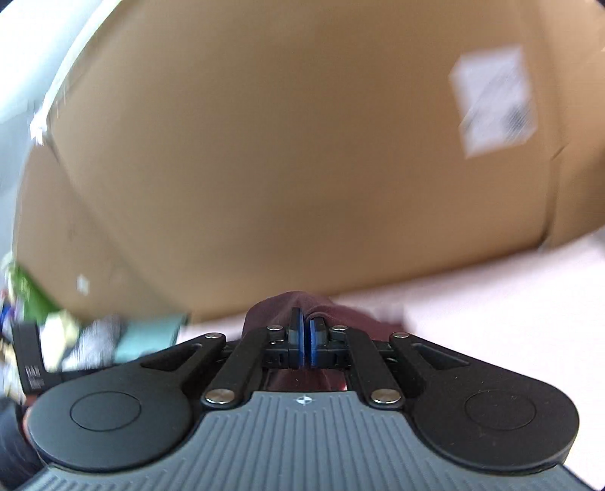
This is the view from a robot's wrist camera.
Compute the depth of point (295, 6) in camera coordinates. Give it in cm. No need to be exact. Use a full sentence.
Point (295, 6) lies at roughly 17 centimetres from the camera.

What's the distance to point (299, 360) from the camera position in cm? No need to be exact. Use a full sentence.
Relative to the camera, point (299, 360) sits at a depth of 9 centimetres.

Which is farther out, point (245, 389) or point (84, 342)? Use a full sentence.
Out of point (245, 389) and point (84, 342), the one further from the camera is point (84, 342).

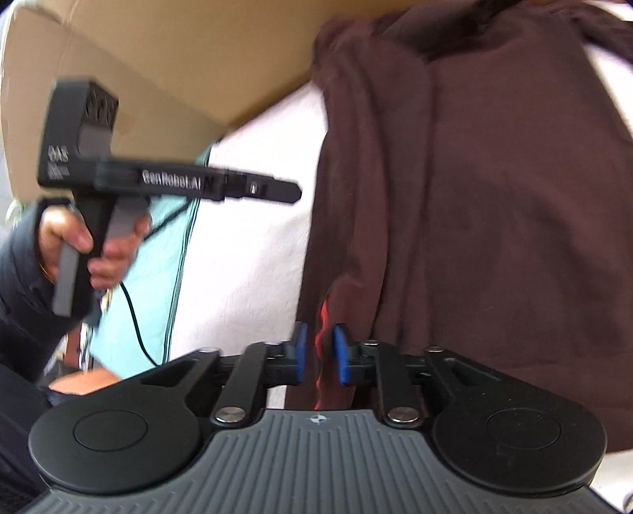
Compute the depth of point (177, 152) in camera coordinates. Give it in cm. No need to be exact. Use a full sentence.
Point (177, 152) lies at roughly 56 centimetres from the camera.

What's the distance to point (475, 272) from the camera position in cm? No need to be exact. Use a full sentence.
Relative to the camera, point (475, 272) sits at a depth of 15 centimetres.

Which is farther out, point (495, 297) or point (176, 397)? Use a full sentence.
Out of point (495, 297) and point (176, 397), the one further from the camera is point (495, 297).

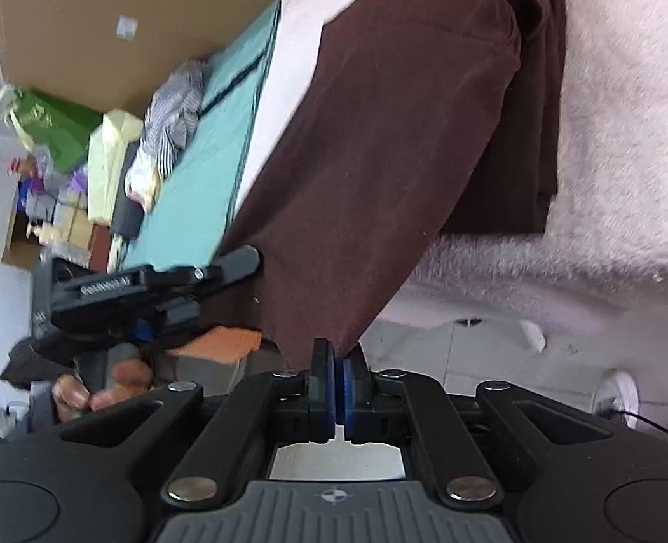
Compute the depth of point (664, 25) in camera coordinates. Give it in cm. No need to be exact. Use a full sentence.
Point (664, 25) lies at roughly 17 centimetres from the camera.

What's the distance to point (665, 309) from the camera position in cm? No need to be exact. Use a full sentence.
Relative to the camera, point (665, 309) sits at a depth of 22 centimetres.

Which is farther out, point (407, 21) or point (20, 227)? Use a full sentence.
Out of point (407, 21) and point (20, 227), the one further from the camera is point (20, 227).

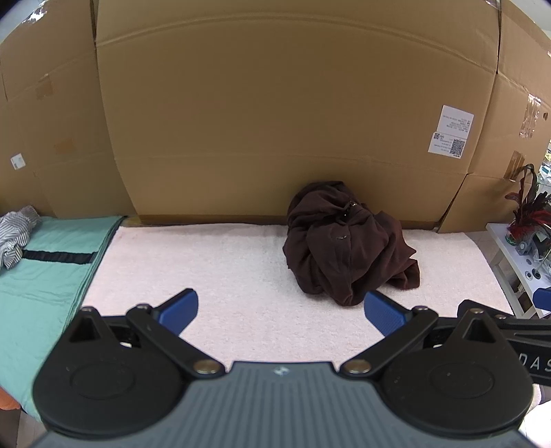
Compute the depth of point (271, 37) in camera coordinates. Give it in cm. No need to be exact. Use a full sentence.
Point (271, 37) lies at roughly 25 centimetres from the camera.

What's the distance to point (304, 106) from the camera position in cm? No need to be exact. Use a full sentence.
Relative to the camera, point (304, 106) sits at a depth of 32 centimetres.

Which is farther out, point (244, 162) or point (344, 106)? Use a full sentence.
Out of point (244, 162) and point (344, 106), the one further from the camera is point (244, 162).

